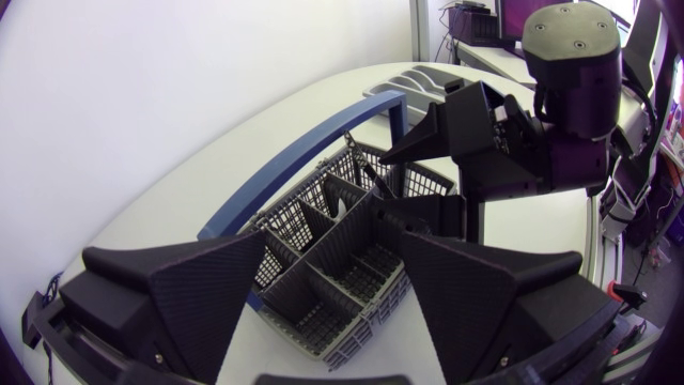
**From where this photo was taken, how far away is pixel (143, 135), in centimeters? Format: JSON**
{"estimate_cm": 49.0}

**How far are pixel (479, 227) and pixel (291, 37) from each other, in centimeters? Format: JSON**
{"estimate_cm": 77.4}

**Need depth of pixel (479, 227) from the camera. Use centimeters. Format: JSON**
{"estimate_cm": 14.2}

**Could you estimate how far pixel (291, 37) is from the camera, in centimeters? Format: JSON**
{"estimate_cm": 69.8}

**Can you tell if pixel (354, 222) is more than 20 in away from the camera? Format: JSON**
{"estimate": false}

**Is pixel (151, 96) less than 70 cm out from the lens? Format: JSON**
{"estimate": true}

